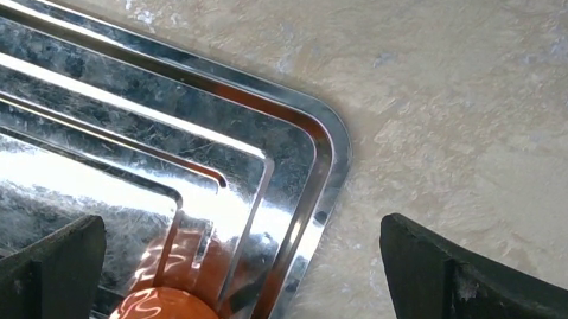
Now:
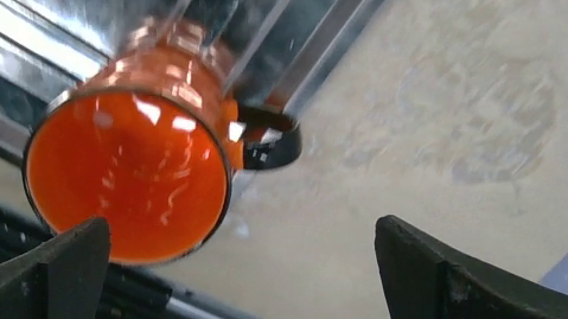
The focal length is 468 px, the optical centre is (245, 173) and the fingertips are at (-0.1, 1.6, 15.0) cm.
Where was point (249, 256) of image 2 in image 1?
out of view
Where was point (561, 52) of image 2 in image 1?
[517, 217]
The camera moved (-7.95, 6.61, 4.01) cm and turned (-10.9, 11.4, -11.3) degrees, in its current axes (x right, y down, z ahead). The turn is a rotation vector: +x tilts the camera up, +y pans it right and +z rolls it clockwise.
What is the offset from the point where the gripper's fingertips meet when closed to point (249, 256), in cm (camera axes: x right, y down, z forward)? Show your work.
Same point in image 1: out of view, so can't triangulate
Estimated depth ≈ 32.6 cm
Right of the camera = (x − centre x) × depth / focal length = (249 − 245) × 32.6 / 468 = 0.3 cm
Down from the camera = (y − centre y) × depth / focal length = (256 − 173) × 32.6 / 468 = 5.8 cm
From the fingertips = (right, down, depth) − fingertips = (0.3, 5.8, 32.6) − (-0.1, 1.6, 15.0) = (0.4, 4.2, 17.6) cm
Between the fingers? no
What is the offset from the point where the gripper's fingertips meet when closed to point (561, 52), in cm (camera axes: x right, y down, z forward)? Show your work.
Same point in image 1: (517, 217)
Lens distortion: small
Without the rotation = (517, 217) rotated by (10.9, -11.4, 11.3) degrees = (399, 167)
Disparity in x = 399 − 561 = -162 px
Pixels from centre = 399 − 245 = 154 px
Depth = (focal length × move right − pixels from centre × move ahead) / disparity = (468 × (-7.95) − 154 × 4.01) / (-162) = (-3720.6 − 617.54) / (-162) = -4338.14 / (-162) = 26.8 cm
Right of the camera ≈ 18.4 cm
Down from the camera ≈ -7.0 cm
From the fingertips = (right, down, depth) − fingertips = (18.4, -7.0, 26.8) − (-0.1, 1.6, 15.0) = (18.5, -8.6, 11.8) cm
Between the fingers? no
